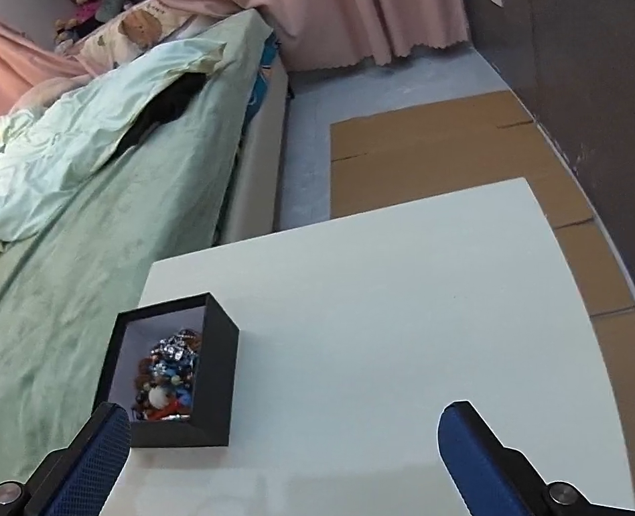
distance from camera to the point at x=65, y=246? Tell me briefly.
The point at x=65, y=246 sits about 0.614 meters away.
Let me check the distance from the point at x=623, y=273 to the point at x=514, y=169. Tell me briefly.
The distance is about 0.417 meters.
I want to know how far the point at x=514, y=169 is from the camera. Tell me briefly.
About 1.013 meters from the camera.
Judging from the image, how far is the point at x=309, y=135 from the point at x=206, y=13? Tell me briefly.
0.654 meters
